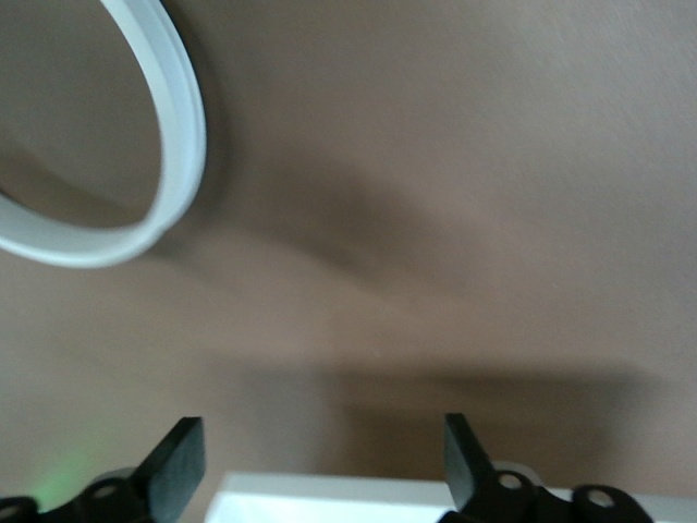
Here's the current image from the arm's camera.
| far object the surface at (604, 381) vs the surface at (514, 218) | surface at (604, 381) |
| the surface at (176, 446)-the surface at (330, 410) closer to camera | surface at (176, 446) |
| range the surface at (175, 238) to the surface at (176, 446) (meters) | 0.130 |
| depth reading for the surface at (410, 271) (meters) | 0.219 |
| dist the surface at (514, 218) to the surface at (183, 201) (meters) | 0.155 |
